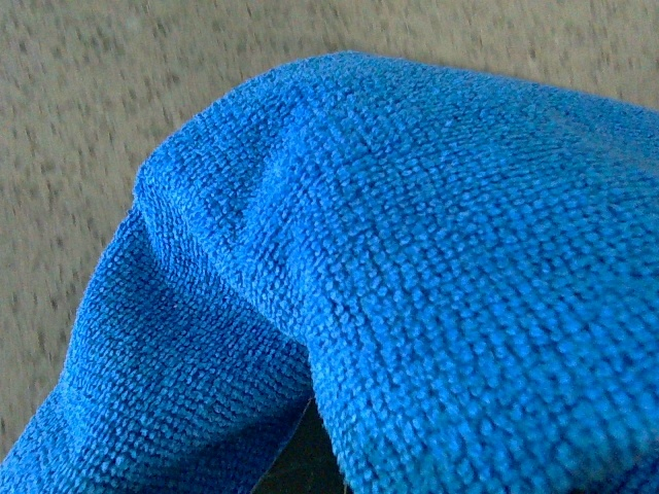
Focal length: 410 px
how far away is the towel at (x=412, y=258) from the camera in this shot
59 millimetres
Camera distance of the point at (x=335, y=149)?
65 millimetres
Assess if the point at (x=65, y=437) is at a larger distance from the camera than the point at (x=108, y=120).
no
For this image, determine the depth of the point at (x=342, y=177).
63 millimetres
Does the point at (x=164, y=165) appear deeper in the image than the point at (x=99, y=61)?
no
